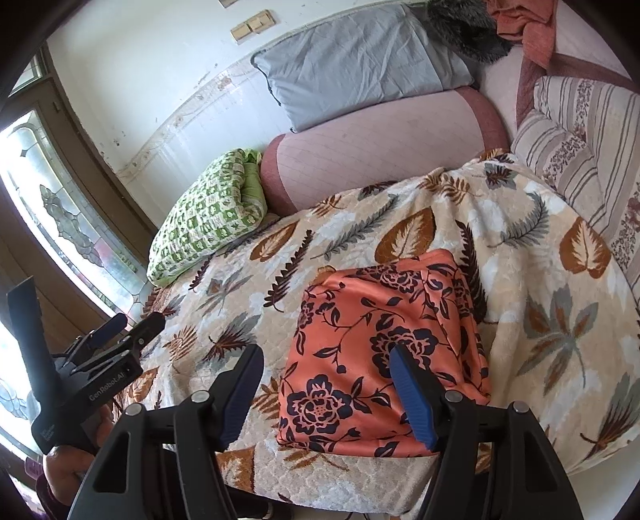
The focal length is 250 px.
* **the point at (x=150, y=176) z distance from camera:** 1.02 meters.
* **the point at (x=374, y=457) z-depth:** 0.23 meters.
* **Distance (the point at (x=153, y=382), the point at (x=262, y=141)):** 0.95 meters.
